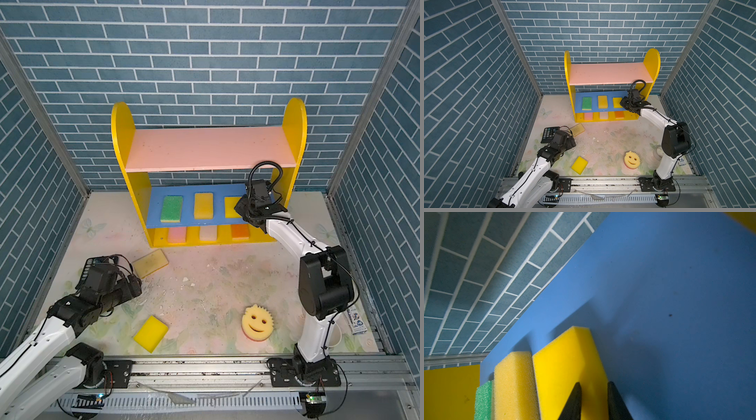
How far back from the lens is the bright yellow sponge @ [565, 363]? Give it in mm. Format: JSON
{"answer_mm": 104}
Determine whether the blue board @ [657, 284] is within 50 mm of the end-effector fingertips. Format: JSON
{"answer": false}
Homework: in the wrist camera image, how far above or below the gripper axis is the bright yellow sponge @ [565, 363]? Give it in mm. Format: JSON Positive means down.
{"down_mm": -9}
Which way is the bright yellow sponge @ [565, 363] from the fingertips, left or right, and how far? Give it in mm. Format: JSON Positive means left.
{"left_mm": 23}
